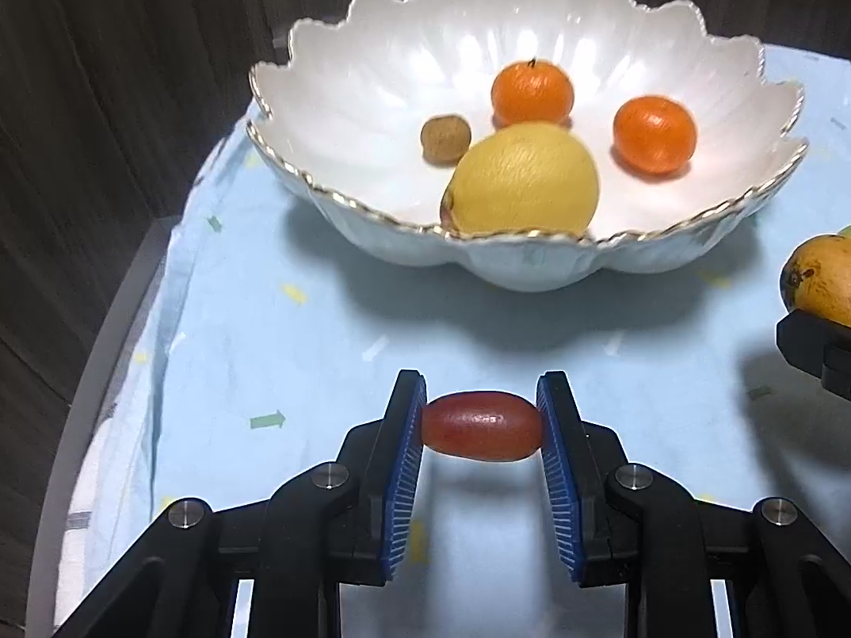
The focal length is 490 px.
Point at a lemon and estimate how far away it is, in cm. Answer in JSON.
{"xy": [532, 176], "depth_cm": 17.3}
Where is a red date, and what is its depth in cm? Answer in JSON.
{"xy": [479, 425], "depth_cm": 10.5}
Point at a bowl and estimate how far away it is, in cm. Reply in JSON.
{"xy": [356, 89], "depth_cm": 28.0}
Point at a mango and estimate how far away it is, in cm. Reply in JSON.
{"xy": [836, 279], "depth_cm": 11.7}
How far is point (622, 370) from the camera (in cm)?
18.0
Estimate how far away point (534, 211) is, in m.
0.17
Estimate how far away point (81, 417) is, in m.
0.59
